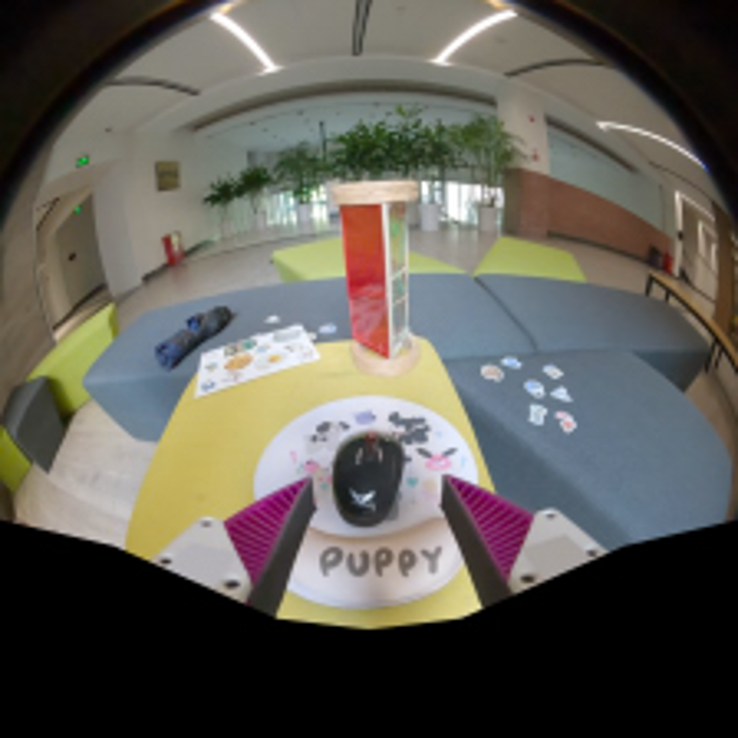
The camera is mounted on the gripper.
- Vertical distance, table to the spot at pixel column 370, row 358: 18mm
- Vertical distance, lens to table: 242mm
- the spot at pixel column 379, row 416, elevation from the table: 0mm
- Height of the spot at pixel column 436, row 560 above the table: 18mm
